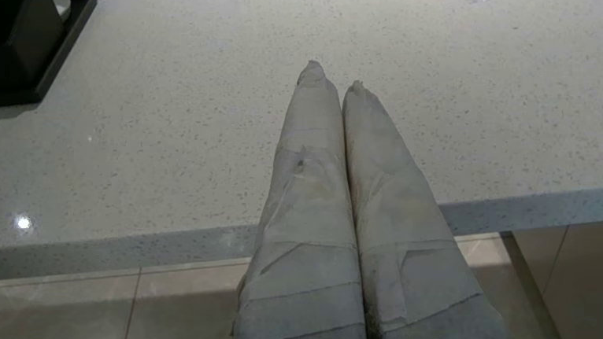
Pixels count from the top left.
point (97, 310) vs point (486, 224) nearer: point (486, 224)
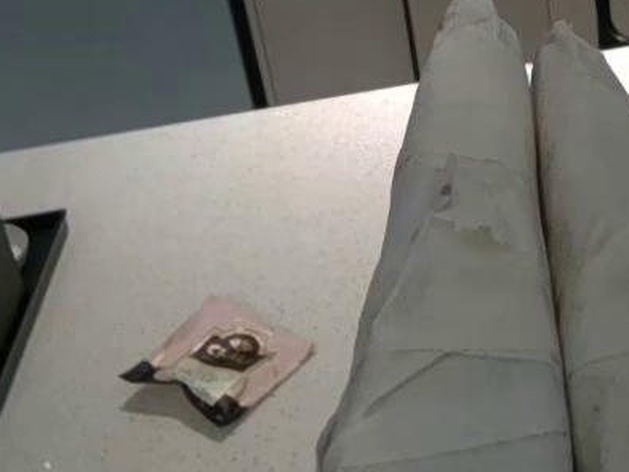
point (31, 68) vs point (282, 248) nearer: point (282, 248)
